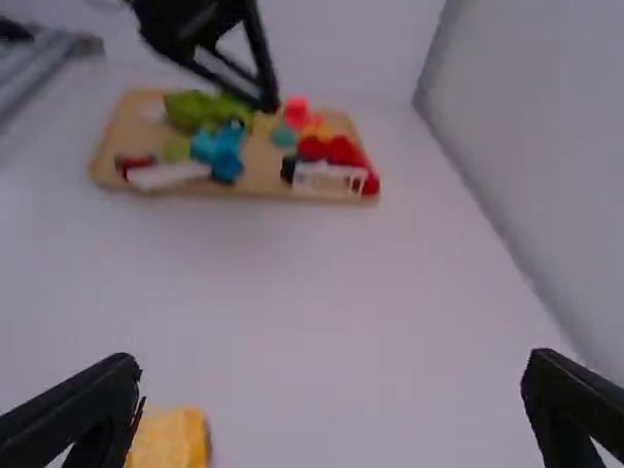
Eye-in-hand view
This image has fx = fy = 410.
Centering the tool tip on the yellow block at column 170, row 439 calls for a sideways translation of 10.3cm to the left.
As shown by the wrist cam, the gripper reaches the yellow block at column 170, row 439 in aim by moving down.
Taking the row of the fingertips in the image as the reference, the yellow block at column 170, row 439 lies below it.
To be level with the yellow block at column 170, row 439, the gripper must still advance 9.9cm.
